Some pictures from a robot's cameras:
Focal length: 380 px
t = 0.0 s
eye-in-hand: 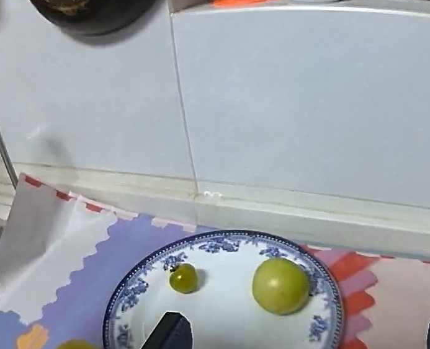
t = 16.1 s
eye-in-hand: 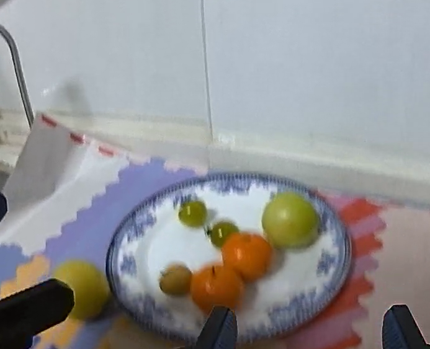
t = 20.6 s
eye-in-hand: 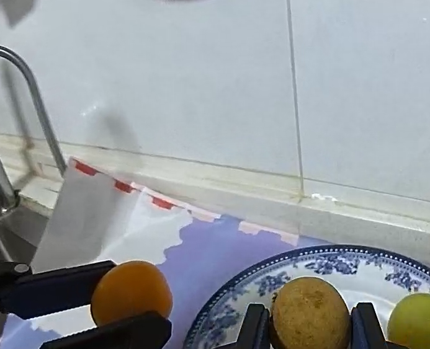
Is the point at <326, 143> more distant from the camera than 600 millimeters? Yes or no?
no
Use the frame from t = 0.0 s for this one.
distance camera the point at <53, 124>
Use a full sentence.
The distance between the lens and the point at <53, 124> is 502 millimeters.
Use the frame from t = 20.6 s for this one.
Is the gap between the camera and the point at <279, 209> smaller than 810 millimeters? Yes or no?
yes
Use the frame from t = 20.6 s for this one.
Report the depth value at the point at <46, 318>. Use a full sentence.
In camera coordinates, the point at <46, 318> has a depth of 329 millimeters.
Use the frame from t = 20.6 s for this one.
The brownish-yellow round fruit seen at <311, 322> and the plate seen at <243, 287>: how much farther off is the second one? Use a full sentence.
The depth gap between the brownish-yellow round fruit seen at <311, 322> and the farther plate seen at <243, 287> is 196 millimeters.
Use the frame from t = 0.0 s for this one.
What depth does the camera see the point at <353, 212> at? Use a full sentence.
By my estimate, the point at <353, 212> is 360 millimeters from the camera.
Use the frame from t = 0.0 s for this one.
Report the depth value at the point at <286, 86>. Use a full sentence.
The point at <286, 86> sits 332 millimeters from the camera.
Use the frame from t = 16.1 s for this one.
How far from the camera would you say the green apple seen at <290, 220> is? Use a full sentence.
Looking through the camera, the green apple seen at <290, 220> is about 310 millimeters away.
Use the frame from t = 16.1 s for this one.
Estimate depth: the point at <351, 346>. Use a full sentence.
Along the camera's viewing axis, the point at <351, 346> is 236 millimeters out.
